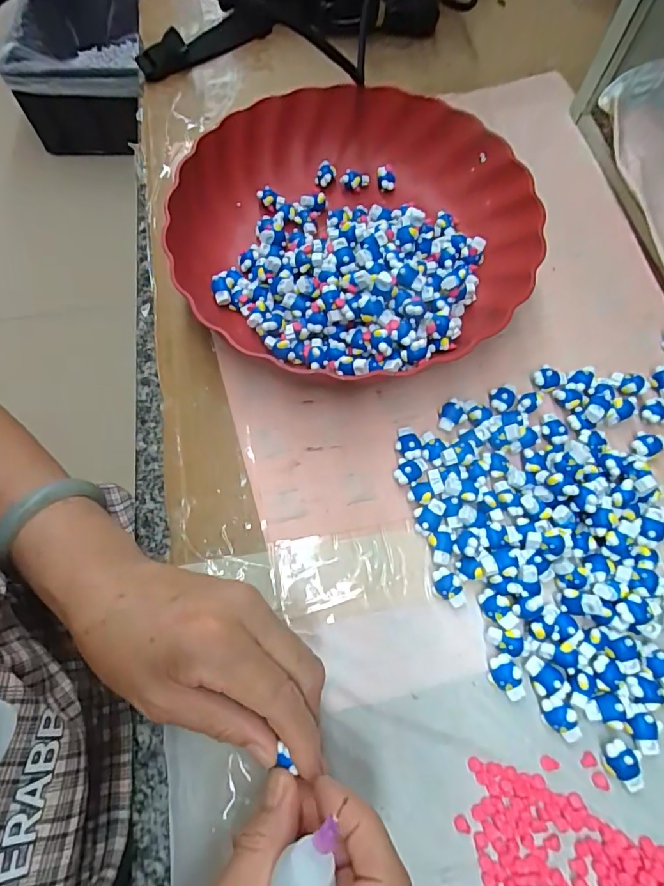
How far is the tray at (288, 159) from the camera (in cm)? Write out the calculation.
Endpoints: (165, 226), (545, 226)
Physical size ~ 27.1 cm
Apparent size = 545 - 165 = 380 px
Focal length ~ 480 px
Depth = focal length * physical size / apparent size = 480 * 27.1 / 380 = 34.2 cm
